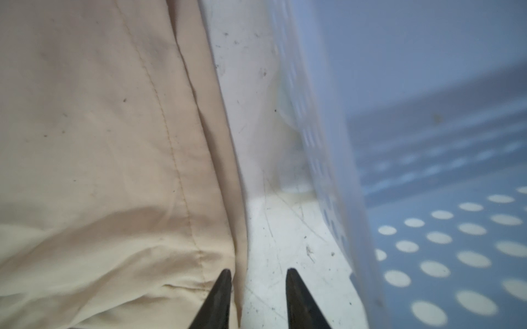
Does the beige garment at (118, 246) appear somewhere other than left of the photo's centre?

no

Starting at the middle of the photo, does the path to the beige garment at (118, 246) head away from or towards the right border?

away from

